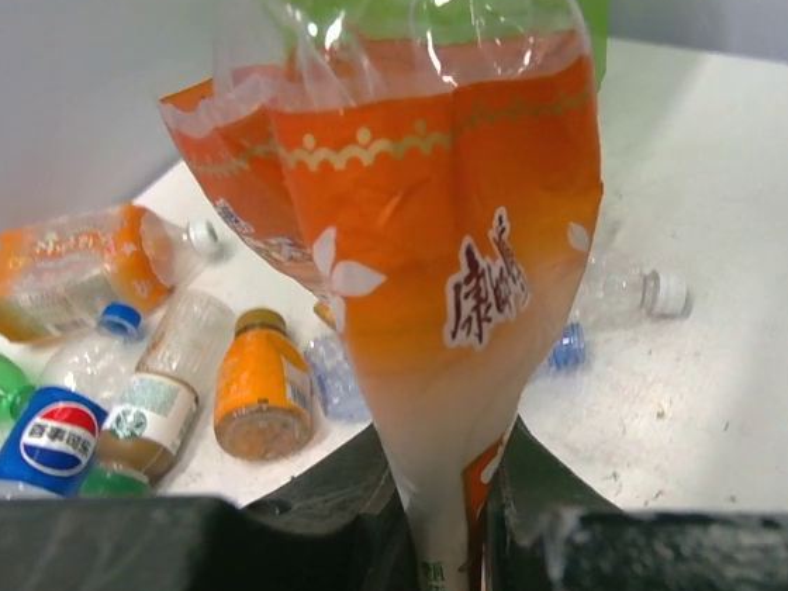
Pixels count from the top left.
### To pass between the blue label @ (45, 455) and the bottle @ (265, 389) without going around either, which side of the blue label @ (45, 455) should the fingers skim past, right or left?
Right

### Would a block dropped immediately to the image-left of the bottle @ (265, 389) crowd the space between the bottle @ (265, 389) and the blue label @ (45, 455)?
Yes

